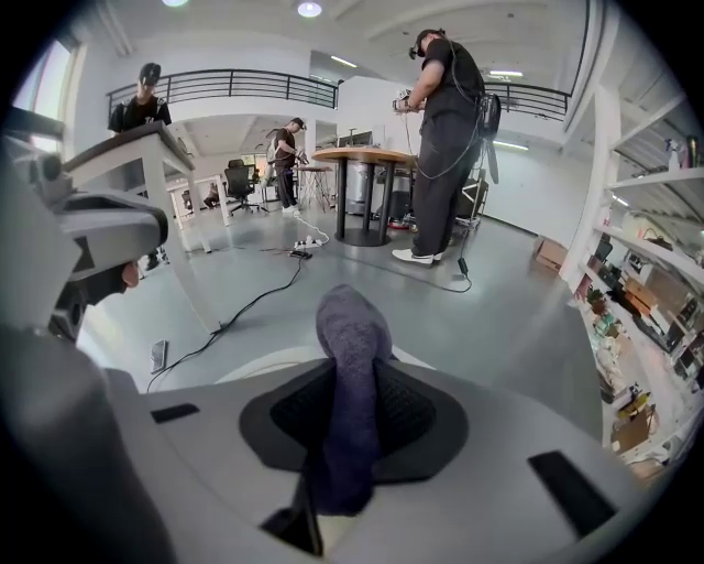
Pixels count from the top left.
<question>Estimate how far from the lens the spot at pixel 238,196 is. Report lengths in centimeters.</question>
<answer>~270.9 cm</answer>
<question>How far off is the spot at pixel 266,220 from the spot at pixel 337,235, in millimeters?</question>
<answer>~1313 mm</answer>
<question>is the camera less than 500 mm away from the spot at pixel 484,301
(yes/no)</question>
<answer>No</answer>
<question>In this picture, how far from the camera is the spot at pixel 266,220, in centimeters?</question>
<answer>~217.2 cm</answer>
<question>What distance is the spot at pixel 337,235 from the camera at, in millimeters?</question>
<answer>~1572 mm</answer>
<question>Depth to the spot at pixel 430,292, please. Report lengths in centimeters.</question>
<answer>~89.3 cm</answer>
